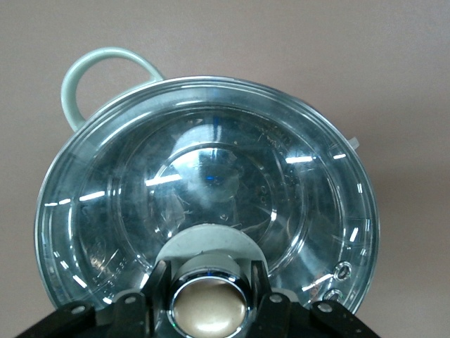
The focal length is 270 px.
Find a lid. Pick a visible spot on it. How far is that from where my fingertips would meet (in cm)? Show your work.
Where the fingertips would meet: pixel (210, 275), depth ≈ 16.4 cm
Lid: pixel (185, 153), depth ≈ 20.0 cm
Forward = object depth - fingertip depth = 20.0 - 16.4 = 3.6 cm
Right of the fingertips ≈ -2.0 cm
Down from the fingertips ≈ -7.6 cm
Distance = sqrt(forward^2 + right^2 + down^2) = sqrt(3.6^2 + (-2.0)^2 + (-7.6)^2) = 8.6 cm
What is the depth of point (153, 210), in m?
0.210
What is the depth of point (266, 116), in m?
0.181
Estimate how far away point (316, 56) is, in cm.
29.4
